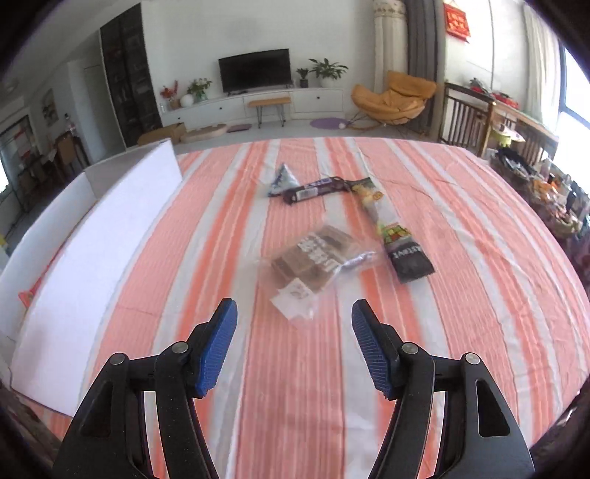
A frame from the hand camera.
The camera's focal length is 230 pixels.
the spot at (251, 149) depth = 52.0 centimeters
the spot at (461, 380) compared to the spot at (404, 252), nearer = The spot at (461, 380)
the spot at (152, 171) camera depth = 31.6 centimeters
